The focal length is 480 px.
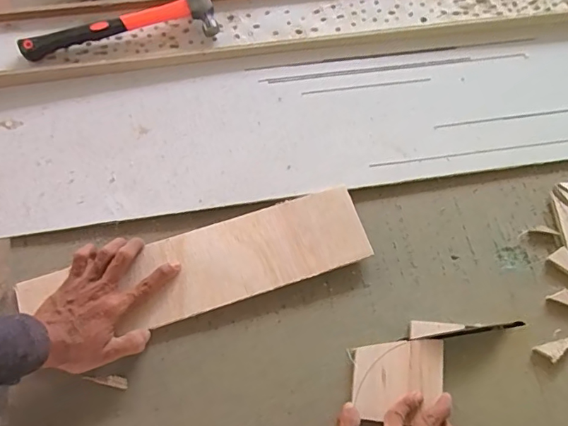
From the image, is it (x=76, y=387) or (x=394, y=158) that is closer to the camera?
(x=76, y=387)

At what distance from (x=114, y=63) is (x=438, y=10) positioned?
1.530 ft

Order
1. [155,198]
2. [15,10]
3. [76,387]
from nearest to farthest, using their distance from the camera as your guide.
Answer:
[76,387] → [155,198] → [15,10]

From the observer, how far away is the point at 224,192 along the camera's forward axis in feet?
2.00

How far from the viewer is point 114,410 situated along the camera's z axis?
0.51m

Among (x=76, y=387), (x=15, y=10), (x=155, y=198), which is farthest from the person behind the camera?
(x=15, y=10)

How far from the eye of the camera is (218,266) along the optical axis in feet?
1.88

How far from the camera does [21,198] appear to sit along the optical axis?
592mm

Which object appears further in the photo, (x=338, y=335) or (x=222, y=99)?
(x=222, y=99)

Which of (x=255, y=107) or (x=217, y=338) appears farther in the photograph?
(x=255, y=107)

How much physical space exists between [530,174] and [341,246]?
11.02 inches

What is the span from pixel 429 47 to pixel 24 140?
0.57 metres

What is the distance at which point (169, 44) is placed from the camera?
0.68 metres

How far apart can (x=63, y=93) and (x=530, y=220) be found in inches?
25.05

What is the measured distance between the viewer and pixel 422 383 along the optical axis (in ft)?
1.75

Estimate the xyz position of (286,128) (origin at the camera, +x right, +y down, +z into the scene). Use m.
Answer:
(0.003, -0.110, 0.643)

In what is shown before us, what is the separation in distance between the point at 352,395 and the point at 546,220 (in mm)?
336

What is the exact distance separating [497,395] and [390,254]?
0.20 meters

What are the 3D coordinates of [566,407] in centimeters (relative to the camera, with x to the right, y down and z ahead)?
(32.1, 22.1, 54.4)

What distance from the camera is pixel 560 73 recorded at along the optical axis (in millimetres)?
696

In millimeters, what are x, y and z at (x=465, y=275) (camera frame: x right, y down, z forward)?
(223, 78, 596)

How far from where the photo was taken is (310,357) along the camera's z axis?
54.9cm

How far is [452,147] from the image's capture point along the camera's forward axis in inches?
25.76
